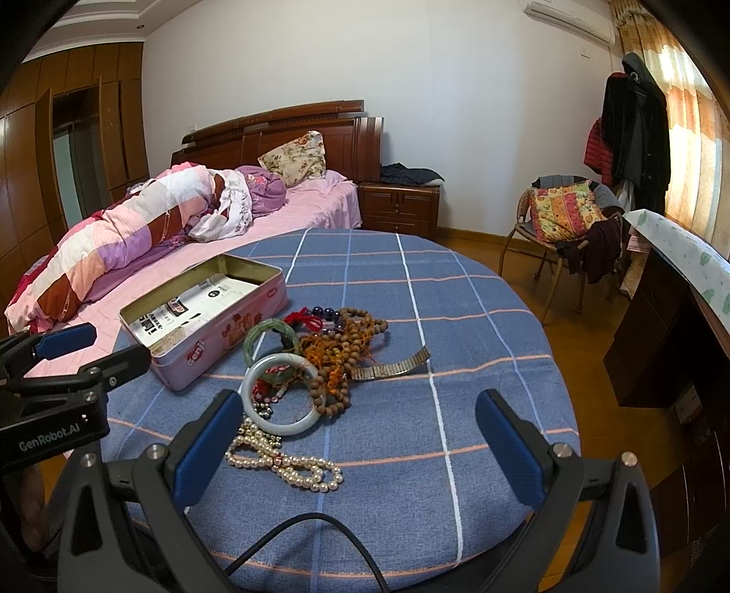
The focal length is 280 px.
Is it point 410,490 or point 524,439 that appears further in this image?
point 410,490

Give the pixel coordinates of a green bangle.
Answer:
[274, 326]

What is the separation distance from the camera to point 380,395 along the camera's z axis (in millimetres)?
238

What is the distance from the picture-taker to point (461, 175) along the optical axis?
69.81 inches

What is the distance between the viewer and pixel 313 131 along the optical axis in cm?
159.9

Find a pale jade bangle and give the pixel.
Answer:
(292, 427)

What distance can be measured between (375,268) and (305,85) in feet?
6.781

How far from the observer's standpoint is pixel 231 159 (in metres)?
1.861

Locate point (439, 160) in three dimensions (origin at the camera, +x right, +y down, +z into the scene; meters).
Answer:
(0.606, -1.098, 1.751)

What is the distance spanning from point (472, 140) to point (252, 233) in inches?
64.47

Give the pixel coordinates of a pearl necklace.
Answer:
(292, 465)

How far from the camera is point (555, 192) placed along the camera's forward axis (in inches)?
43.65

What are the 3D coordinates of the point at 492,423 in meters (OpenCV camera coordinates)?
(0.051, 0.042, 0.089)

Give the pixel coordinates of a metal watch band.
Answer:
[393,367]

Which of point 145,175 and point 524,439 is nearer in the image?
point 524,439

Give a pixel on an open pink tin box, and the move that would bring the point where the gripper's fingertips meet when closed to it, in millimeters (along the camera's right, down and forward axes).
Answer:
[219, 340], offset (-144, -7, 140)

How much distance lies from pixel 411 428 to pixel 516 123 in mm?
2166

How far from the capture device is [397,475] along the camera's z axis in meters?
0.172

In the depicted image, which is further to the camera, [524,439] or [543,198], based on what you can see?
[543,198]

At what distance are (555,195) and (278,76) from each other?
2131 mm

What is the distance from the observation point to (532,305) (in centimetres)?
131.9

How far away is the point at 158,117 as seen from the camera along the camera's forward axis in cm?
187.0

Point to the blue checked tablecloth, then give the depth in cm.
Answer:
(479,319), 31.4 cm
